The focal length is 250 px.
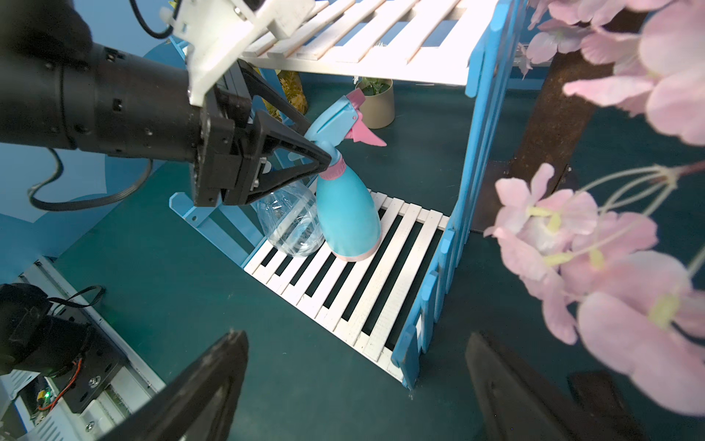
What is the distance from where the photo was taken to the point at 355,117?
0.240 m

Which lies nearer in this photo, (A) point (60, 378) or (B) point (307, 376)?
(B) point (307, 376)

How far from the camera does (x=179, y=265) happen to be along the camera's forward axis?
45.4cm

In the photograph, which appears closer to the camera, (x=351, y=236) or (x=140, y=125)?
(x=140, y=125)

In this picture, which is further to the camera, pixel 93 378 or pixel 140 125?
pixel 93 378

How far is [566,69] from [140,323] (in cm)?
63.8

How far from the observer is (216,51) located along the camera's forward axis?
0.152m

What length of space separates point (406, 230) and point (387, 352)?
0.164 meters

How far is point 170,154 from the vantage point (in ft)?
0.565

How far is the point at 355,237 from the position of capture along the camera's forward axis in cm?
33.2

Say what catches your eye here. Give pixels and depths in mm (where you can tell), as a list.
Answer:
- teal container (349,217): 308 mm
- clear container (289,225)

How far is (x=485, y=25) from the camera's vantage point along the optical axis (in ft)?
0.470

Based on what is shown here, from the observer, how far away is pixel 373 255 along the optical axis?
376 mm

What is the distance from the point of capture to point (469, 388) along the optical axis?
26.8 cm

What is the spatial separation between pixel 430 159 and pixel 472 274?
230 mm

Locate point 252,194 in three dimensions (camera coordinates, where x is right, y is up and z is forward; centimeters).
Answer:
(-8.5, 1.6, 21.4)

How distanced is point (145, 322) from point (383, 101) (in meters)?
0.579

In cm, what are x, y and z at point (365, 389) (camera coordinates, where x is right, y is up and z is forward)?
(1.7, -18.9, 28.5)
